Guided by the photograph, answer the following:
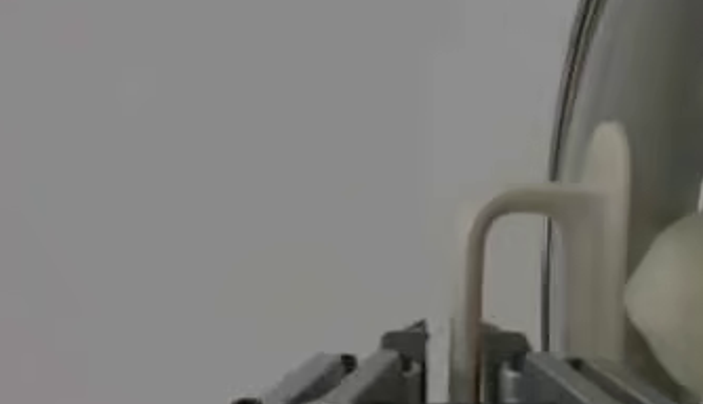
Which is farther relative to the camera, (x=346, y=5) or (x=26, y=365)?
(x=26, y=365)

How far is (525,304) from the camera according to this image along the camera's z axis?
0.500 m

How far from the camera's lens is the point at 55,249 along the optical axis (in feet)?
1.677

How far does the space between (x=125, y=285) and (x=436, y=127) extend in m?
0.246

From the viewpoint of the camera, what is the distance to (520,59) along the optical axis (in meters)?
0.473

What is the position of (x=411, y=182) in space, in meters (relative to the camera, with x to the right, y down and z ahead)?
(0.043, -0.015, 0.491)

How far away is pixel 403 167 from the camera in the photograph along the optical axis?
1.608 feet

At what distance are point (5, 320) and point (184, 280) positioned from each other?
0.418ft

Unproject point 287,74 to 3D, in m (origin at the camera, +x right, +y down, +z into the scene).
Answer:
(-0.044, -0.089, 0.489)

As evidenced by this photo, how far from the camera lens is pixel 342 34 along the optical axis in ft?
1.577

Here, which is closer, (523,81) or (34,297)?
(523,81)

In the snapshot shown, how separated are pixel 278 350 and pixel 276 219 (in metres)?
0.093

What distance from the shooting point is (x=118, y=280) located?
0.509 meters

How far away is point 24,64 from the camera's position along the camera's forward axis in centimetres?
50.6

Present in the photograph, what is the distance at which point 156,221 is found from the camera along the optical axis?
0.505 metres

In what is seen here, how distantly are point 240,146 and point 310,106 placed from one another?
56 mm

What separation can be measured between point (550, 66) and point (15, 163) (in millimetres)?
381

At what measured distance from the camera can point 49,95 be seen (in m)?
0.506

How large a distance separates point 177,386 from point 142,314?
0.056 meters

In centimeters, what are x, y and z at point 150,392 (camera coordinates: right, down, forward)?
(-14.0, 13.3, 51.2)
